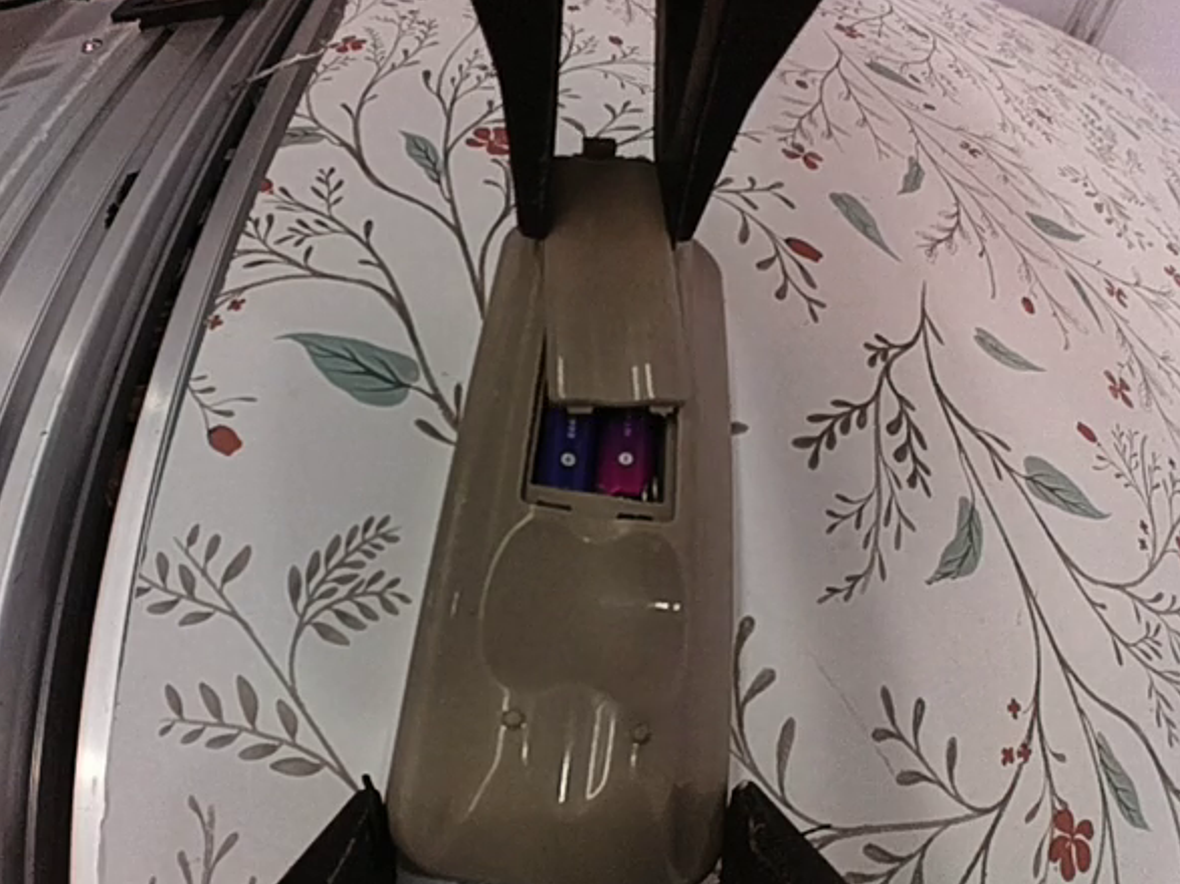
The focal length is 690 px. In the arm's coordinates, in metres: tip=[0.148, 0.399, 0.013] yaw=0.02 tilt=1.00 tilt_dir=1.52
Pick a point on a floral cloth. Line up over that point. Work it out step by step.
Floral cloth: at (947, 232)
Spot straight below the gripper: (555, 817)
Gap right in the image ≈ 0.137 m
Gap up in the image ≈ 0.162 m
Image right, in the arm's axes = (cos(yaw), sin(yaw)) = (cos(0.02), sin(0.02)) = (1.000, 0.020)
Image up, in the arm's axes = (-sin(yaw), cos(yaw)) = (-0.020, 1.000)
Move = gap right * image right + gap up * image up = 0.137 * (1.000, 0.020) + 0.162 * (-0.020, 1.000) = (0.134, 0.165) m
Target = tip + move = (0.148, 0.399) + (0.134, 0.165) = (0.282, 0.564) m
Length of the move = sqrt(0.134^2 + 0.165^2) = 0.213 m
Lined up before moving (within 0.02 m)? 0.213 >= 0.02, so no
